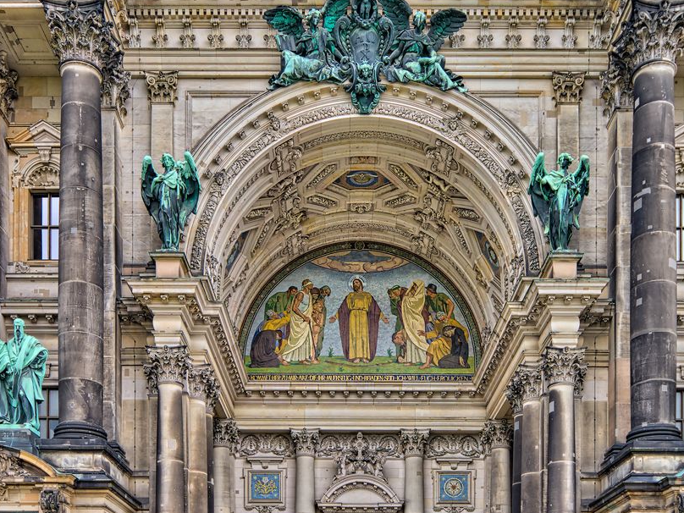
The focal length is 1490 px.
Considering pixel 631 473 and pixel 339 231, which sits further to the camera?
pixel 339 231

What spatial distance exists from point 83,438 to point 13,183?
678cm

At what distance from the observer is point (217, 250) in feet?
108

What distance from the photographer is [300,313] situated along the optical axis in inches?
1557

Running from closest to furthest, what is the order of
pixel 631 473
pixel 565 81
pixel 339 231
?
pixel 631 473, pixel 565 81, pixel 339 231

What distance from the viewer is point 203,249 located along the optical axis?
3162 cm

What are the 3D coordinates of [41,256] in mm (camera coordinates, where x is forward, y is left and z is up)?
(31939, 6424, -9)

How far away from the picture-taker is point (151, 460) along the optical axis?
30.4 metres

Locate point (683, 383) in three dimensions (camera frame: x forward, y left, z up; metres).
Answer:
(30.80, -7.08, -2.64)

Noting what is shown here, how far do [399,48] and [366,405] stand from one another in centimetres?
1035

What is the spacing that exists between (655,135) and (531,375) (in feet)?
18.7

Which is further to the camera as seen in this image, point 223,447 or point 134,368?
point 223,447

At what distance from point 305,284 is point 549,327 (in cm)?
1100

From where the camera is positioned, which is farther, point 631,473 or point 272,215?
point 272,215

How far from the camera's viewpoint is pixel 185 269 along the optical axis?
3040 centimetres

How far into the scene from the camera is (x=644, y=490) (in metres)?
26.8

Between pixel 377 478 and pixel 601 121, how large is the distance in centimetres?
1140

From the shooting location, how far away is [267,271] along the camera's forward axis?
3900 cm

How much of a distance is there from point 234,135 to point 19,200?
4757 mm

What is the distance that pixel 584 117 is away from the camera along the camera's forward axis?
3209 centimetres

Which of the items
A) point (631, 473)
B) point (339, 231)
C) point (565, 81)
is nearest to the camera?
point (631, 473)

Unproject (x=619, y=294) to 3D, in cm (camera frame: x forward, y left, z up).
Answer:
(3022, -564, -77)

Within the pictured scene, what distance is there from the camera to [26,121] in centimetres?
3204
